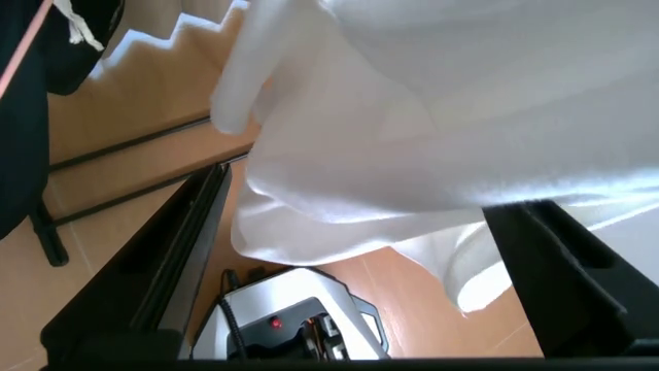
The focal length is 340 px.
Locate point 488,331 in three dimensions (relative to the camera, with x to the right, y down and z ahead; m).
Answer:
(0.653, 0.595, 1.346)

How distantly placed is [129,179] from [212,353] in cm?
59.6

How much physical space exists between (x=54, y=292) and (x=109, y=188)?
32.4 cm

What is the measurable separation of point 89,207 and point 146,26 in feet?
1.93

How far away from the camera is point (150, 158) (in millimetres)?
1087

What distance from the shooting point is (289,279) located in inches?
35.66

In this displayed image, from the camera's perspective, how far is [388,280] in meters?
1.27

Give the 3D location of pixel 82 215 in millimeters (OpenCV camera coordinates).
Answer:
(-737, 98, 1014)

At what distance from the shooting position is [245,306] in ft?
2.86

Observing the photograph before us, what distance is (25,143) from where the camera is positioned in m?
0.42

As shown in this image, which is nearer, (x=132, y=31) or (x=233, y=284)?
(x=233, y=284)

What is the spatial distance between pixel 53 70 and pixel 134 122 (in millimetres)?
684

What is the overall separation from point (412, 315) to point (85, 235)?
44.56 inches

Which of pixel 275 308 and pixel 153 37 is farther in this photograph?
pixel 153 37

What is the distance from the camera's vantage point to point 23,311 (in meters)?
0.91

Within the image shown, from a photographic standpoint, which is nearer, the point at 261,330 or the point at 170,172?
the point at 261,330

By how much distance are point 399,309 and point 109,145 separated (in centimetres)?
113.7

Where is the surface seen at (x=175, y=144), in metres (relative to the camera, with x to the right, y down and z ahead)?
(-0.499, -0.129, 1.114)

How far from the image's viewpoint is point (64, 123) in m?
1.02

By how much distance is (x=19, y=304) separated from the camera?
36.00 inches

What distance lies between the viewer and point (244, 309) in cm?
87.1
